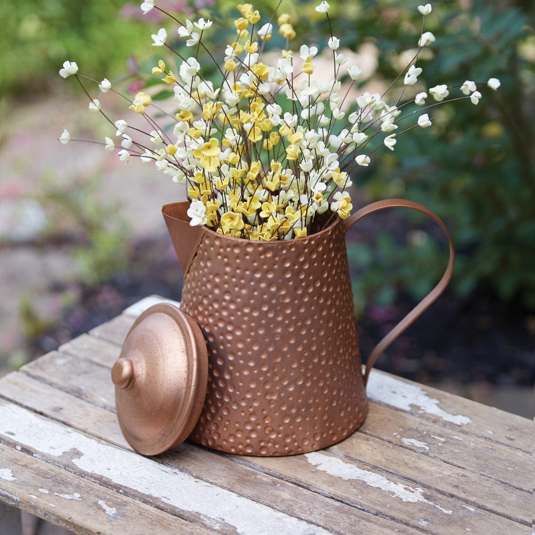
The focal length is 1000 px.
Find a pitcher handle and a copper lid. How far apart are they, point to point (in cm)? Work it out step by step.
Pitcher handle: pixel (428, 297), depth ≈ 94.9 cm
Copper lid: pixel (160, 380), depth ≈ 89.6 cm
Offset in the image plane ≈ 25.8 cm
Depth offset = 94.9 − 89.6 = 5.3 cm
Distance = √(offset in the image plane² + depth offset²) = √(25.8² + 5.3²) = 26.3 cm
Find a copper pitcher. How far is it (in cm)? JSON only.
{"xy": [280, 334], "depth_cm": 88.9}
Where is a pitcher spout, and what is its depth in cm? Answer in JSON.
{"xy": [182, 232], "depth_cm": 91.4}
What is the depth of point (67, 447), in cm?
92.8
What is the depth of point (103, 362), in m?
1.074
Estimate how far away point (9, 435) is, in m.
0.942
